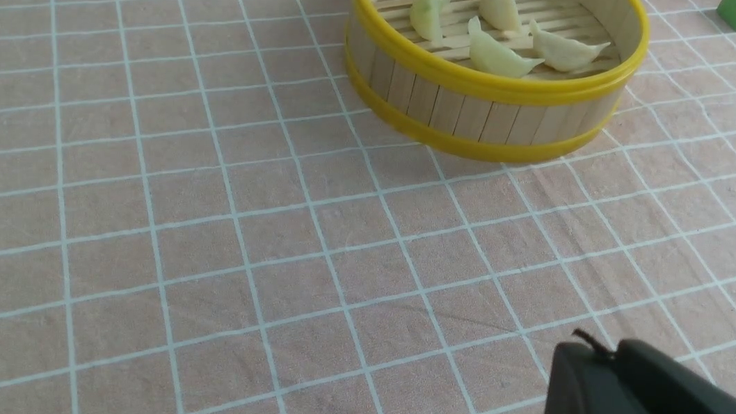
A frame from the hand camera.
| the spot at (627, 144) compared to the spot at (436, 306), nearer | spot at (436, 306) |
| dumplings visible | Yep. |
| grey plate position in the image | Grey plate not found. |
